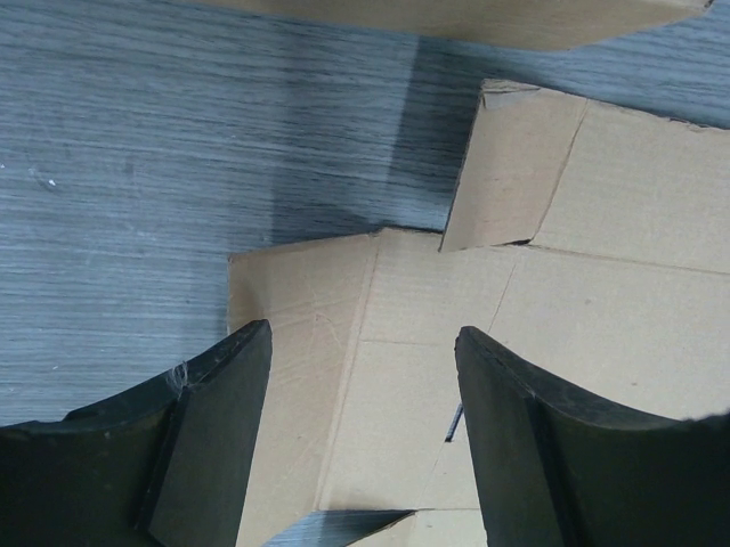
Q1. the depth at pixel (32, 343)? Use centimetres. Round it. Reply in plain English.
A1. Roughly 18 centimeters from the viewpoint.

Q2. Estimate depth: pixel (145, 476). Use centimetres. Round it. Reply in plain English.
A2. Roughly 7 centimeters from the viewpoint.

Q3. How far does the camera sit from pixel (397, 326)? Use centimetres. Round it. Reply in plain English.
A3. Looks like 20 centimeters.

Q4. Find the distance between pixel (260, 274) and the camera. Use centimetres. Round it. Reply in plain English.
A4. Depth: 14 centimeters.

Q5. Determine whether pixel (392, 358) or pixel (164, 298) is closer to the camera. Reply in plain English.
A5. Pretty sure it's pixel (164, 298).

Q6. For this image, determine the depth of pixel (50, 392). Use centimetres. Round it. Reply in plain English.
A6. Roughly 19 centimeters from the viewpoint.

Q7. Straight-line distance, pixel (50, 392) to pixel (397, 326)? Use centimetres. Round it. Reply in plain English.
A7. Looks like 15 centimeters.

